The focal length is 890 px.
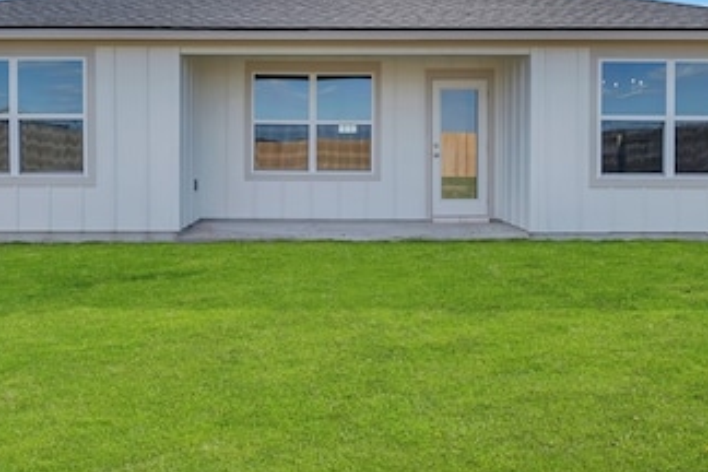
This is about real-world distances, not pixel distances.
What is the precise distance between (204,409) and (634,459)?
2.05 m

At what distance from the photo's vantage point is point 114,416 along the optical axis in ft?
14.5

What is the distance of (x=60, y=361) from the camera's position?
18.0ft

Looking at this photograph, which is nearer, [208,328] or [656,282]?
[208,328]

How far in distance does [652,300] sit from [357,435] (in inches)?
167

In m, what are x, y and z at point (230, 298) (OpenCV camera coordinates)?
(-1.05, 0.52, 7.57)

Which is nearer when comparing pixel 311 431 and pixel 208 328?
pixel 311 431

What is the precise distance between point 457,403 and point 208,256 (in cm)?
571

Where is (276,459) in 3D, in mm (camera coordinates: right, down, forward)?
(-335, 953, 3876)

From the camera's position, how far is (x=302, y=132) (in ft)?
42.4

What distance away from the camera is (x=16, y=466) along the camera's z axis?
12.4 feet

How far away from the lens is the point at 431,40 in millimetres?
11232

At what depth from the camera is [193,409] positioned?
14.9 feet

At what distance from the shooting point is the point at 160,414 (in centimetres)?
447

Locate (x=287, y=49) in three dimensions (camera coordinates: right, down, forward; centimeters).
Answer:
(-86, -241, 1134)

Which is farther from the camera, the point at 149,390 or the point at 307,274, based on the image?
the point at 307,274

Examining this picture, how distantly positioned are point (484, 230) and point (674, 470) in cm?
827

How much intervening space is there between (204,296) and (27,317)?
1.50 m

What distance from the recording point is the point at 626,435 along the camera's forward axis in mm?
4246

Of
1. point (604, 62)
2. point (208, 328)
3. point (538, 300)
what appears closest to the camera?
point (208, 328)

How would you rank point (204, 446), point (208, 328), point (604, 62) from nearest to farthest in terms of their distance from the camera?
1. point (204, 446)
2. point (208, 328)
3. point (604, 62)

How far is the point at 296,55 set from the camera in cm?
1204

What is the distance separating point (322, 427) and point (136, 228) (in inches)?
297
